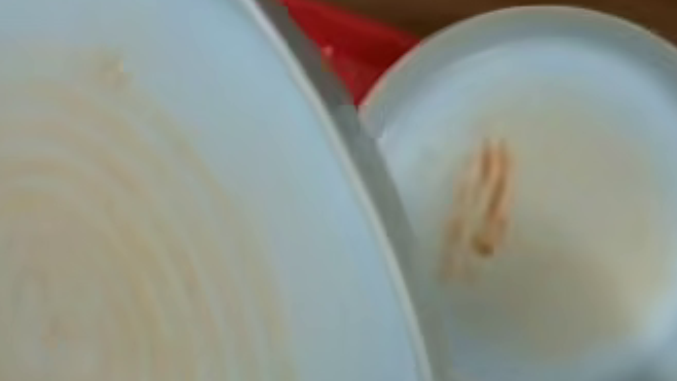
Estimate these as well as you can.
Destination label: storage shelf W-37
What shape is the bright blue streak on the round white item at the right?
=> The streak is orange-brown, not blue.
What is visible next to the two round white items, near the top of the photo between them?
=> A red object is partly visible next to the two round white items.
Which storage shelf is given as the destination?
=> Shelf W-37.
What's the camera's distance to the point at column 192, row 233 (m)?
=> Around 0.119 m.
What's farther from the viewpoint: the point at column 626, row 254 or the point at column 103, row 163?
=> The point at column 626, row 254.
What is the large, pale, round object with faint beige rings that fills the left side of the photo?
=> It appears to be a white plate.
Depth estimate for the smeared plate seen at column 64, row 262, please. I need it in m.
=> Around 0.137 m.
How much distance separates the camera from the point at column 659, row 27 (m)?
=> Around 0.325 m.
